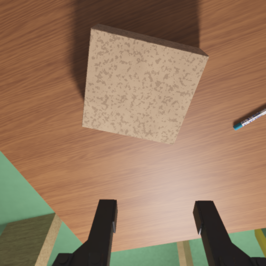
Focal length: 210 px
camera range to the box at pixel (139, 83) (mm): 280
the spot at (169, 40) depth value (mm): 296
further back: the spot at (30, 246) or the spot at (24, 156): spot at (30, 246)
